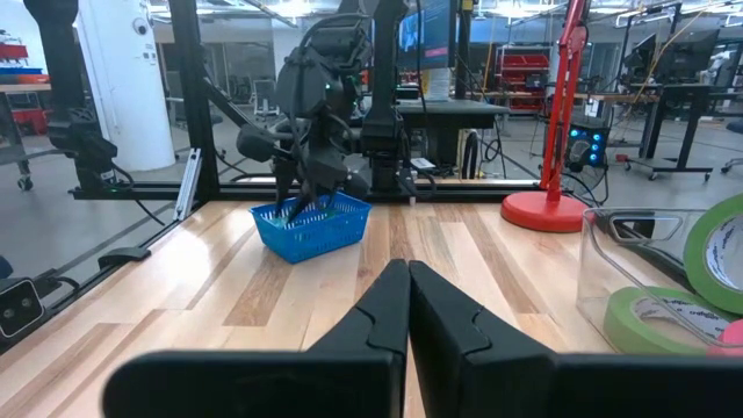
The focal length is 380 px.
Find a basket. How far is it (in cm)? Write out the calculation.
Position in the image: (326, 228)
Endpoints: (261, 237), (366, 219)
Size in the image = sqrt((366 - 261)**2 + (237 - 219)**2) = 107 px
Actual size ~ 15.2 cm
Depth = focal length * actual size / size in the image = 380 * 15.2 / 107 = 54.0 cm
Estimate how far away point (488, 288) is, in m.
0.457
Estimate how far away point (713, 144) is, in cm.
457.3
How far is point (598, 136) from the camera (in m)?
3.653
